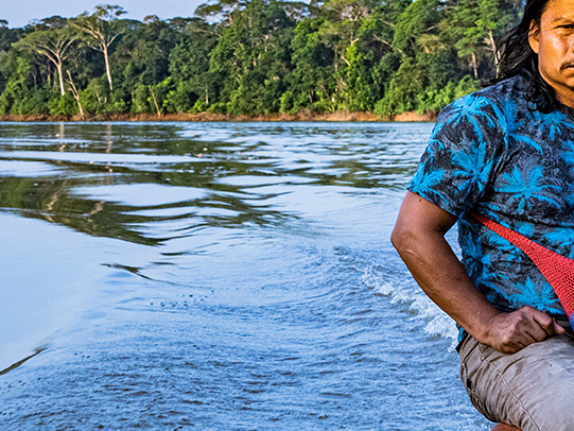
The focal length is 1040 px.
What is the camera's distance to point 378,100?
66.1 m

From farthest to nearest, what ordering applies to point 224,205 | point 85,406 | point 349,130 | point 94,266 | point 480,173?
1. point 349,130
2. point 224,205
3. point 94,266
4. point 85,406
5. point 480,173

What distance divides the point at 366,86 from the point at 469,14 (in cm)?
912

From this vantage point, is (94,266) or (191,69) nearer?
(94,266)

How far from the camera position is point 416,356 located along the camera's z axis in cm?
634

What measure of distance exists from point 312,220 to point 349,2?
195 feet

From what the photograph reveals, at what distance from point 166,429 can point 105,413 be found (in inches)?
15.7

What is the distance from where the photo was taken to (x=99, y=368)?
19.0ft

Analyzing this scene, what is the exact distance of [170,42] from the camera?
75.4 meters

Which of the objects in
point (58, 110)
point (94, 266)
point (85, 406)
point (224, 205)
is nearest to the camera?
point (85, 406)

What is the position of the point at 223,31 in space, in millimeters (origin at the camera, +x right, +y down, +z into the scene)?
(-4603, -13260, 73941)

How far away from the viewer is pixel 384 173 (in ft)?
65.8

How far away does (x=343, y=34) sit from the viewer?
68972mm

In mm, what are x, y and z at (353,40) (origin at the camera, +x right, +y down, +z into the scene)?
(4383, -11578, 68537)

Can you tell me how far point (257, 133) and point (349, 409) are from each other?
136ft

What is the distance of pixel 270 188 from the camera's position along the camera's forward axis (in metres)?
16.9

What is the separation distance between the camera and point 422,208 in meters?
2.37

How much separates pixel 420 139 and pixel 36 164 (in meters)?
16.4

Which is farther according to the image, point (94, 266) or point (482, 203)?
point (94, 266)

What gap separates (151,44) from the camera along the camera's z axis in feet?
243

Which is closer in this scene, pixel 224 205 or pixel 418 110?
pixel 224 205

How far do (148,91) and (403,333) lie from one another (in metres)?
67.7

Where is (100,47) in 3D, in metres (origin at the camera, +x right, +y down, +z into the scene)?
(-13.78, -12.41, 75.33)
